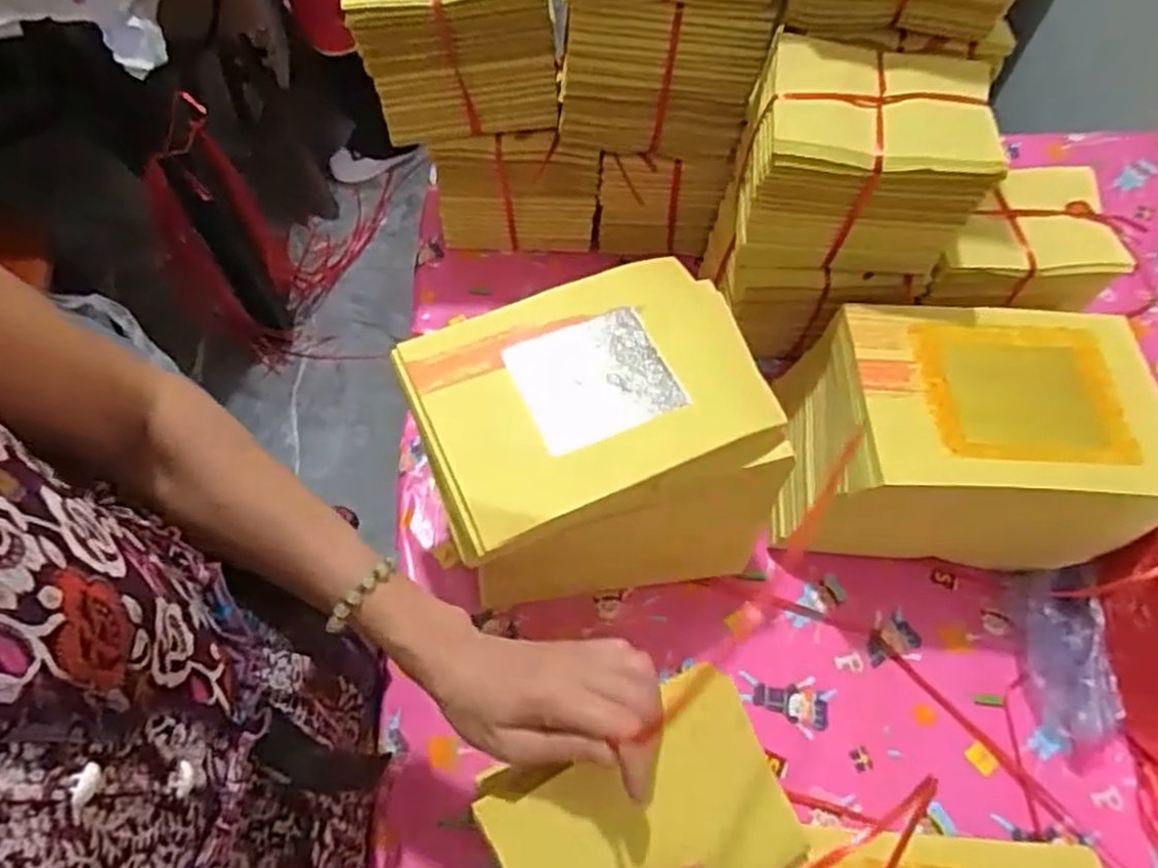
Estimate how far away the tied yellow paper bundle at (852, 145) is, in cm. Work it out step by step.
Edges: (737, 160), (1006, 160)
Actual size: about 21.3 cm
Apparent size = 1006 - 737 = 269 px
Focal length: about 750 px
Distance = focal length * actual size / apparent size = 750 * 21.3 / 269 = 59.4 cm
